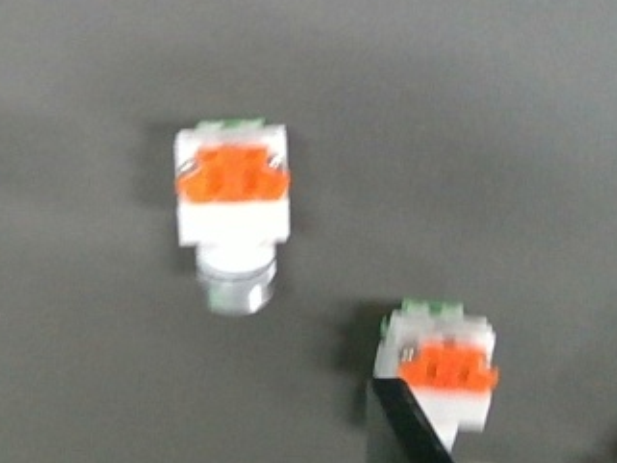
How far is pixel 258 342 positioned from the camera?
30.7 centimetres

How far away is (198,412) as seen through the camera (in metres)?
0.319

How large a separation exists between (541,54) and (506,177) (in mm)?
46

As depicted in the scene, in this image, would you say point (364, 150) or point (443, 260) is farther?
point (443, 260)

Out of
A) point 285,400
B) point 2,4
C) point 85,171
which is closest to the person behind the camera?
point 2,4

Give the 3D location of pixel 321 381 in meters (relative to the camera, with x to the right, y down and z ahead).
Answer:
(0.004, 0.061, 0.317)

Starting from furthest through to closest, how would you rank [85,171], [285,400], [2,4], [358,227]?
[285,400] > [358,227] > [85,171] > [2,4]

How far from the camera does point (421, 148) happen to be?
275 mm

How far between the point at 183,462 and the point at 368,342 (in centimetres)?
9.7

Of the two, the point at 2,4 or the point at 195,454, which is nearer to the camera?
the point at 2,4

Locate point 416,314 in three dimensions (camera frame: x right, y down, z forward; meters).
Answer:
(0.040, 0.031, 0.296)

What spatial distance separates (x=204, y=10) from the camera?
24.4 centimetres

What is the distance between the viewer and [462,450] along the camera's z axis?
33.9 cm

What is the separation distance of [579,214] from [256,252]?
12.3 centimetres

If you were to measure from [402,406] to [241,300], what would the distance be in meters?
0.128

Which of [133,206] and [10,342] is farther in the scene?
[10,342]

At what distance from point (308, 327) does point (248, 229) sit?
7.0 centimetres

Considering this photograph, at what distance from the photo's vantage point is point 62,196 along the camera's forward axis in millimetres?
270

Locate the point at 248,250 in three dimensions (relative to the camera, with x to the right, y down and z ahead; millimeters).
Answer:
(-21, 6, 256)

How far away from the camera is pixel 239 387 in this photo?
31.5 cm

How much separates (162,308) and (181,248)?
0.028 m

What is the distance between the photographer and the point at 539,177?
284 mm

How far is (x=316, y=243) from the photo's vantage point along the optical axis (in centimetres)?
28.9
